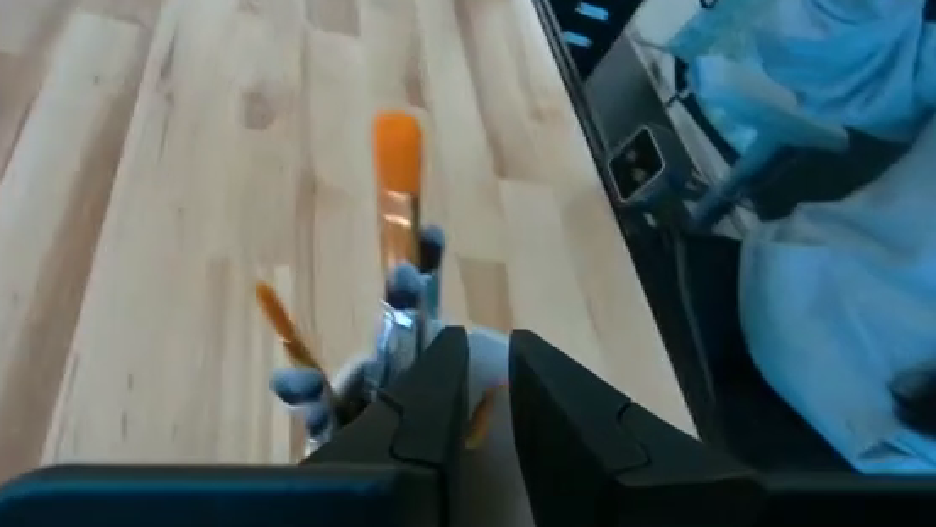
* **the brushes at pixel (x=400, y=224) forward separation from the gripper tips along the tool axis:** 0.030 meters
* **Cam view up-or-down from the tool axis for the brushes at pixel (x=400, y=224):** up
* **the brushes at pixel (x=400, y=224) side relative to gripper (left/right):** left
